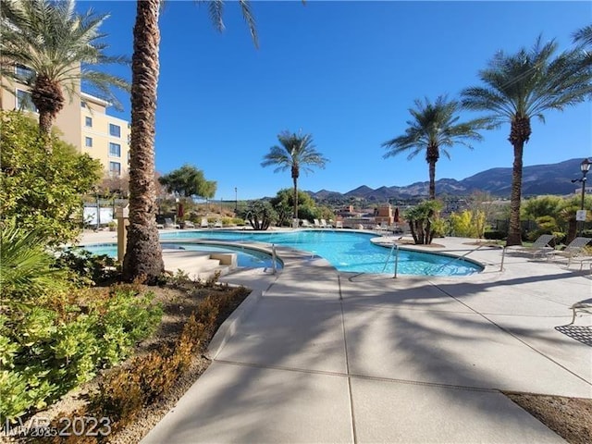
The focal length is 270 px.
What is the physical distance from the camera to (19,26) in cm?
1005

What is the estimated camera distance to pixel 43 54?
35.3 feet

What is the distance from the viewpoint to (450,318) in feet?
13.6

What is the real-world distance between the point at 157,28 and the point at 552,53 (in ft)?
53.1

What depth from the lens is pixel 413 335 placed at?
3.57 metres

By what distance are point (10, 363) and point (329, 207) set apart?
3796cm

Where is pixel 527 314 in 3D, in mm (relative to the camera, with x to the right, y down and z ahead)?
(3744, 1502, 4395)

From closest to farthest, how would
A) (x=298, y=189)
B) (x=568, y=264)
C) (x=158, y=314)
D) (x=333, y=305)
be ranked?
(x=158, y=314), (x=333, y=305), (x=568, y=264), (x=298, y=189)

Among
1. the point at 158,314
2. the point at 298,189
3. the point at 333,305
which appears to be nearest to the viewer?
the point at 158,314

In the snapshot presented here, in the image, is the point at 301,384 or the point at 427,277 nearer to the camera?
the point at 301,384

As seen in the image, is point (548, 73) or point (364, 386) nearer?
point (364, 386)

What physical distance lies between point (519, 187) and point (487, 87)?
17.6ft

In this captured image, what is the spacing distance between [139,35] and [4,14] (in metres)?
9.22

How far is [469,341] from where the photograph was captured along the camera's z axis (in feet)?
11.2

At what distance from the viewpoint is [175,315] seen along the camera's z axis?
3.75 m

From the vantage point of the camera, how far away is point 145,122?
5.01m

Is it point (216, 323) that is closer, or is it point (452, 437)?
point (452, 437)

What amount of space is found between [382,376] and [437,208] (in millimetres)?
13008

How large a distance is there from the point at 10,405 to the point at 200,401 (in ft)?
3.87

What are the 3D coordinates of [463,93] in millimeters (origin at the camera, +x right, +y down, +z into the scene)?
(8797, -6713, 14250)

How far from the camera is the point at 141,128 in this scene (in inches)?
196

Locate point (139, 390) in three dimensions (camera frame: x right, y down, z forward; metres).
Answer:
(-1.17, 1.26, 2.03)

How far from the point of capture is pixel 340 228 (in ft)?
89.0
